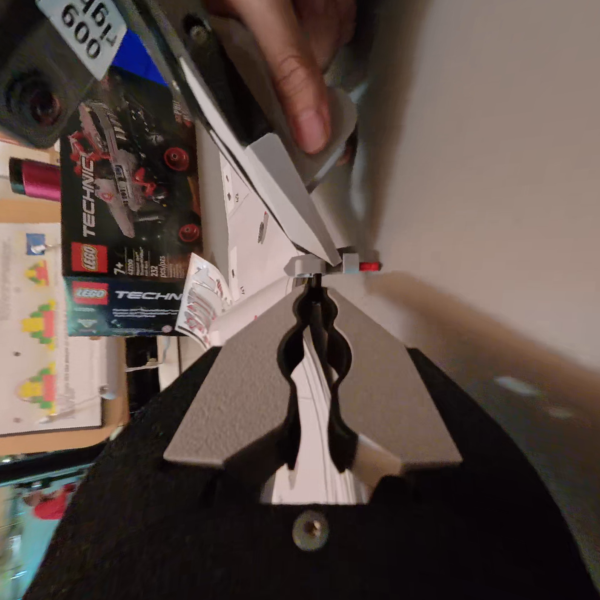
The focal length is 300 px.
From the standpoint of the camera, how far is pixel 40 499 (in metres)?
3.87

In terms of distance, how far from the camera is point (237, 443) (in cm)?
6.6

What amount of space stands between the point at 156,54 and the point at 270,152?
81 millimetres

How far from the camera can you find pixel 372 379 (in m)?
0.08

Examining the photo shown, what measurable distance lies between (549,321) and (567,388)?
0.02 m

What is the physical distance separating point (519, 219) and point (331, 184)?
11.0 centimetres

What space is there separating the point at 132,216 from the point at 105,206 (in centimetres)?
2.5

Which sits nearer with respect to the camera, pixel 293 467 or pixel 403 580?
pixel 403 580

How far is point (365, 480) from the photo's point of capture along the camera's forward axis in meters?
0.07

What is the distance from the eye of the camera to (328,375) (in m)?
0.18

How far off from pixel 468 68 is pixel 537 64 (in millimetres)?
27

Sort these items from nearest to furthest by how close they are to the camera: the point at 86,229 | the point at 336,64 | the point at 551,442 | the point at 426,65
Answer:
the point at 551,442
the point at 426,65
the point at 336,64
the point at 86,229

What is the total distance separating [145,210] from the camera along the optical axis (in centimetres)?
37.2

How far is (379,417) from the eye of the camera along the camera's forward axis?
0.233 feet

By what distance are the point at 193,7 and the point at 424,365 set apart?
142 millimetres

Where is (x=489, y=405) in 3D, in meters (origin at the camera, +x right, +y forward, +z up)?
(0.071, 0.107, -0.040)

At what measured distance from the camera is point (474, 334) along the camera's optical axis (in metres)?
0.11

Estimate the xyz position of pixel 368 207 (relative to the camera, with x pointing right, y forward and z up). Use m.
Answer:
(0.037, 0.163, 0.048)

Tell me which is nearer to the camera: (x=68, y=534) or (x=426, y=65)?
(x=68, y=534)

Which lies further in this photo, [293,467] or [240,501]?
[293,467]

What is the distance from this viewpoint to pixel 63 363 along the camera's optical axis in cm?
42.1

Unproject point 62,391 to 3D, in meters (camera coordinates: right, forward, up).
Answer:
(-0.316, 0.415, -0.125)

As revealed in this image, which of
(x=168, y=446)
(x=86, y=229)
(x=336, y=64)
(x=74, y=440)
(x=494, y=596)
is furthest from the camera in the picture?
(x=74, y=440)
